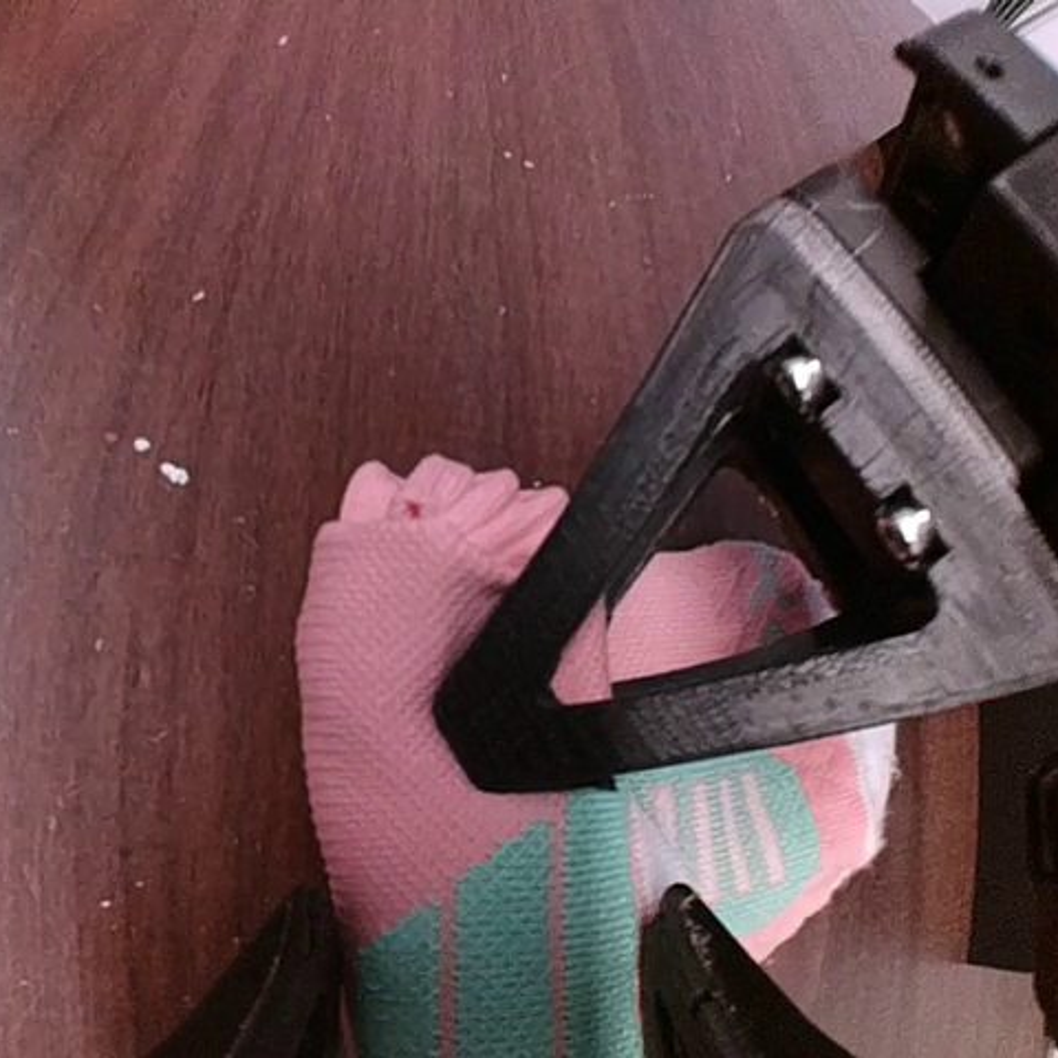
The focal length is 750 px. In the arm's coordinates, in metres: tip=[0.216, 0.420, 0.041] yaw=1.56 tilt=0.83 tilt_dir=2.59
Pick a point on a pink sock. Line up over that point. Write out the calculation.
Pink sock: pixel (490, 904)
Going straight down, the gripper lands at: (490, 924)
Gap right in the picture ≈ -0.005 m
Gap up in the picture ≈ 0.006 m
Picture right, in the arm's axes = (cos(yaw), sin(yaw)) = (cos(1.56), sin(1.56)) = (0.011, 1.000)
Picture up, in the arm's axes = (-sin(yaw), cos(yaw)) = (-1.000, 0.011)
Move = gap right * picture right + gap up * picture up = -0.005 * (0.011, 1.000) + 0.006 * (-1.000, 0.011) = (-0.006, -0.005) m
New position = tip + move = (0.216, 0.420) + (-0.006, -0.005) = (0.210, 0.415) m
Distance to move = sqrt((-0.006)^2 + (-0.005)^2) = 0.008 m
Already lined up (within 0.02 m)? 0.008 < 0.02, so yes
